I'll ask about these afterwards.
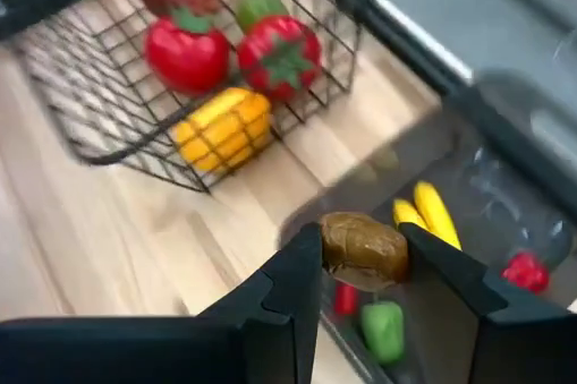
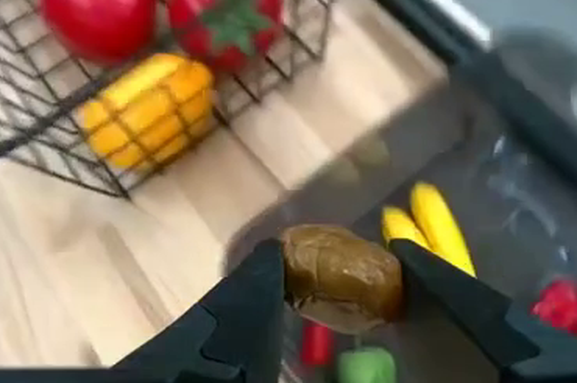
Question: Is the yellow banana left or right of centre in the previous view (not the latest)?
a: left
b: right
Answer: b

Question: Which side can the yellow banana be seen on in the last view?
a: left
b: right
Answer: b

